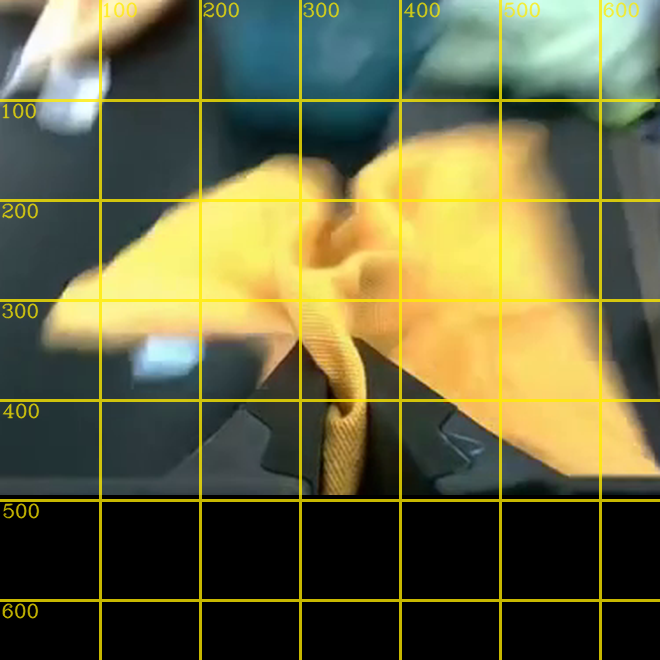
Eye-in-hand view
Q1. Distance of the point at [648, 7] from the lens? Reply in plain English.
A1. Close to 612 millimetres.

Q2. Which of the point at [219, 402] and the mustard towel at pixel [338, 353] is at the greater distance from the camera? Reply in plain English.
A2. It would be the point at [219, 402].

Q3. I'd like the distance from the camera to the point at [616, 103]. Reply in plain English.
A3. Somewhere near 594 millimetres.

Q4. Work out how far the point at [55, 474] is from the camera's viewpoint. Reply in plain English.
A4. 352 millimetres from the camera.

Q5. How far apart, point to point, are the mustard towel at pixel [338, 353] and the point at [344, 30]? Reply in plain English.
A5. The distance is about 387 millimetres.

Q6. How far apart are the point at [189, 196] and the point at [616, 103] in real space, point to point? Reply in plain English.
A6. Best guess: 432 millimetres.

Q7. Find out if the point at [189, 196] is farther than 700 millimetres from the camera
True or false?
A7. False.

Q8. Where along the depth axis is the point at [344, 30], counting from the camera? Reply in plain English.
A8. About 435 millimetres from the camera.

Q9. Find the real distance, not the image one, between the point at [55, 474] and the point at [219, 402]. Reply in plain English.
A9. ~115 millimetres

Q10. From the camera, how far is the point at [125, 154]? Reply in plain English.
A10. Maybe 478 millimetres.

